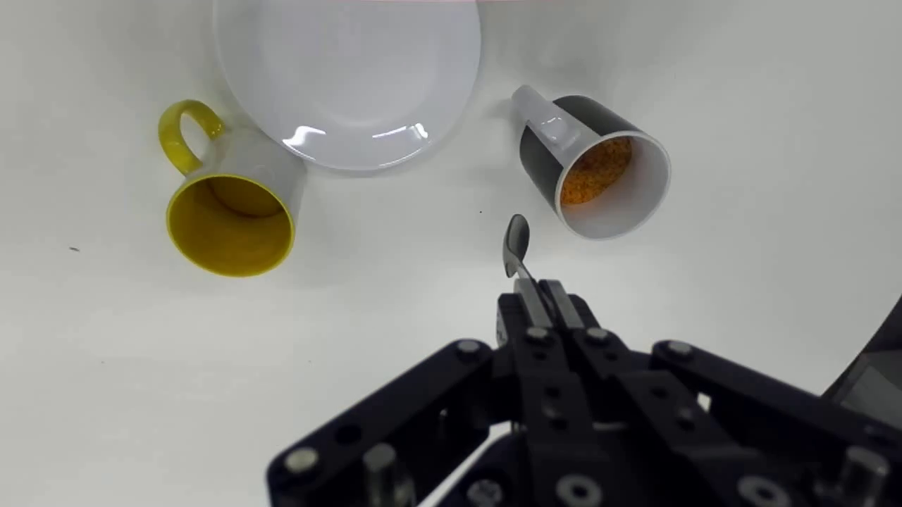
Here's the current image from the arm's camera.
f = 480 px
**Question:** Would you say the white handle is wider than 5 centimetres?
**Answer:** No

